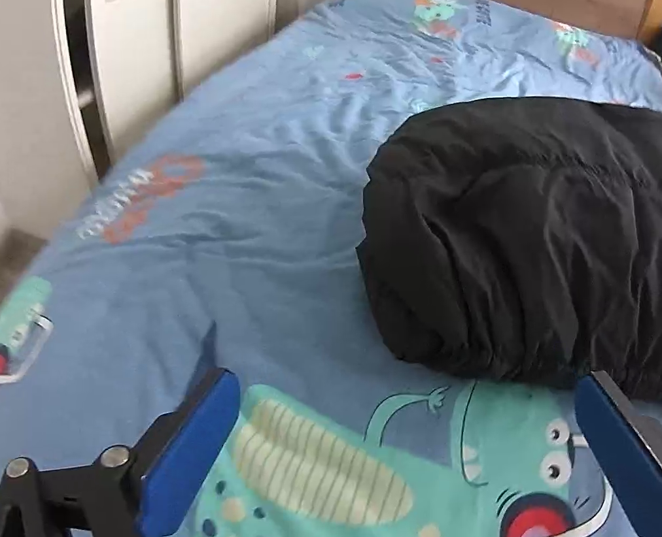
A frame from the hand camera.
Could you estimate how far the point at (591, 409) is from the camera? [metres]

0.089

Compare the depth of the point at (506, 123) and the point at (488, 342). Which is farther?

point at (506, 123)

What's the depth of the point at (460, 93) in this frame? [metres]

0.739

